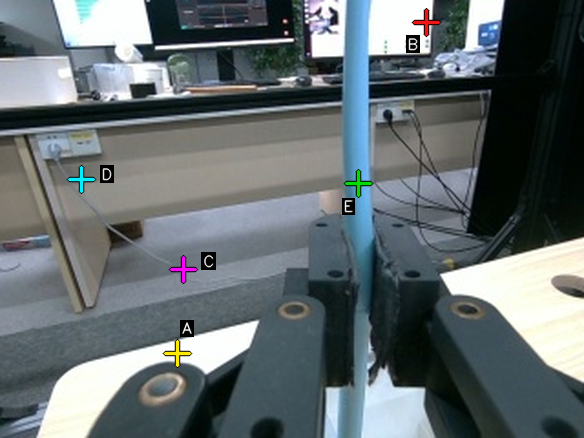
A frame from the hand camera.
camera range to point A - 39 centimetres
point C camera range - 180 centimetres
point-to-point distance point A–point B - 190 centimetres
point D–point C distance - 59 centimetres
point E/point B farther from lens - point B
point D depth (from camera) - 138 centimetres
